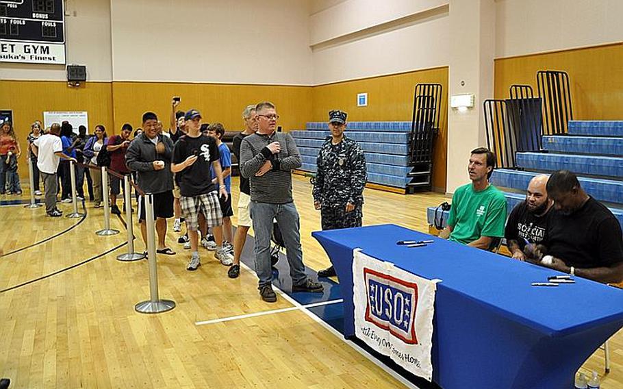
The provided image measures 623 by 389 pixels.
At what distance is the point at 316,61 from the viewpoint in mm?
18188

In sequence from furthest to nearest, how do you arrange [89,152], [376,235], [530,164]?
[89,152] → [530,164] → [376,235]

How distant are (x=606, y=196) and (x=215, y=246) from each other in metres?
4.74

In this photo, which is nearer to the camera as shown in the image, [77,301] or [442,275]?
[442,275]

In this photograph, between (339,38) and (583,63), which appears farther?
(339,38)

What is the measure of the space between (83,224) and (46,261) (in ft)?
7.74

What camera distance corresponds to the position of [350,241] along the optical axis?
12.6ft

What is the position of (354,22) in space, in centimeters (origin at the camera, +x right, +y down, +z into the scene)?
(119, -473, 1546)

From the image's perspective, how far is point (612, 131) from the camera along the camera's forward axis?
324 inches

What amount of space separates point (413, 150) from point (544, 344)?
10302 millimetres

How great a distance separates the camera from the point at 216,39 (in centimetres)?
1694

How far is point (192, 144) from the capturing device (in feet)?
18.6

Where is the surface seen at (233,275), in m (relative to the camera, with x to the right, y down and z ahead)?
(-0.78, 0.81, 5.61)

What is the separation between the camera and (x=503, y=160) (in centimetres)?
1070

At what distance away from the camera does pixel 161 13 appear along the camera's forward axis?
16234mm

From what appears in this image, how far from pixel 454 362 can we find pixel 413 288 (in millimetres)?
421

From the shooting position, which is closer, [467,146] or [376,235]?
[376,235]

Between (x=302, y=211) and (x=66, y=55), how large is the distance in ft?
30.7

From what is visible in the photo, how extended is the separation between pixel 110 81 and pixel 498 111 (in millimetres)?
10836

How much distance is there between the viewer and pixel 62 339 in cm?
410

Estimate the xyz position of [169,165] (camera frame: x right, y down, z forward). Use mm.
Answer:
(-1583, -324, 6270)

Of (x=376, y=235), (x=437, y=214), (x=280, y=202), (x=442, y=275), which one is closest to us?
(x=442, y=275)

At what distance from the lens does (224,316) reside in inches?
180
